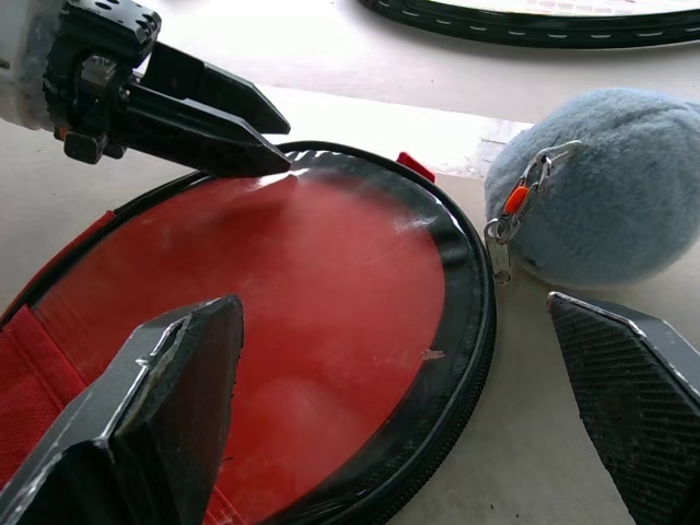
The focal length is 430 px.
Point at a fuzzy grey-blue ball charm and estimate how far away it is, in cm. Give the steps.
Pixel: (614, 218)
Edges: (592, 92), (592, 288)
Apparent size = 288 - 92 = 196 px
True size ~ 6.7 cm
Depth = focal length * true size / apparent size = 430 * 6.7 / 196 = 14.7 cm
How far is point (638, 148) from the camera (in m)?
0.129
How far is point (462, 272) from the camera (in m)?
0.165
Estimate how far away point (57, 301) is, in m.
0.174
